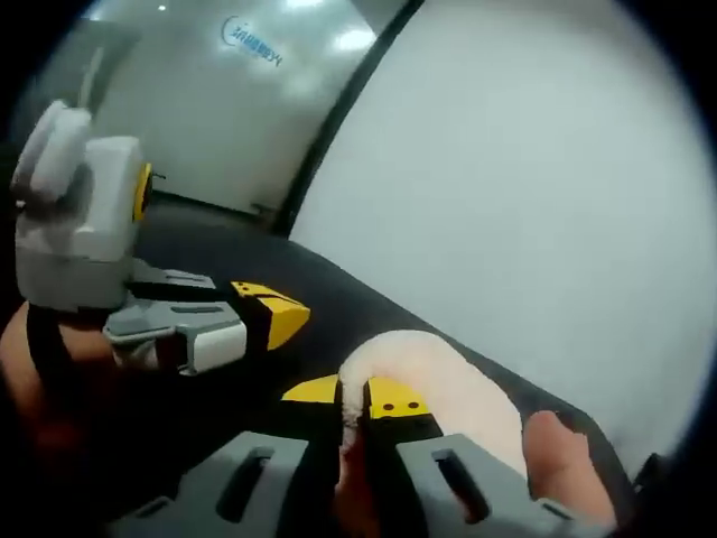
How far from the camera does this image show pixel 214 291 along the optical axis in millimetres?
124

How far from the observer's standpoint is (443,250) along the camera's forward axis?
2.008ft

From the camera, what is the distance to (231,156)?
1.965 ft

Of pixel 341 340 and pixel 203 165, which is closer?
pixel 341 340

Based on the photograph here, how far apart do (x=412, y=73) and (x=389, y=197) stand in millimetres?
534

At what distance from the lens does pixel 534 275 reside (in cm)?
48.6

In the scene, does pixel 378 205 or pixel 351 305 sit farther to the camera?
pixel 378 205

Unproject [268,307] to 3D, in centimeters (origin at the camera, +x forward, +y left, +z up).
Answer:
(13.4, 5.4, -2.3)

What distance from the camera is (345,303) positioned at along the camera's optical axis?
46.8 cm

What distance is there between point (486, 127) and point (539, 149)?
17.4cm

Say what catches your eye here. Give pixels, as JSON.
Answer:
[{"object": "black table", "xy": [325, 280]}, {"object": "pale pink towel", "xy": [448, 388]}]

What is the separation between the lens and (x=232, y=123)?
539 millimetres

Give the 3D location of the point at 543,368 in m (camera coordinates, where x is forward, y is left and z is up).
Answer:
(0.451, -0.501, -0.268)

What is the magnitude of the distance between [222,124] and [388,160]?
1.742 ft

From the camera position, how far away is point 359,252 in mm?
740

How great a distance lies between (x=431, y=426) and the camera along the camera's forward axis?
0.219 ft

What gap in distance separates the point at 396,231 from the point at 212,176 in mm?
590

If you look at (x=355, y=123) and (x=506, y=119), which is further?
(x=355, y=123)
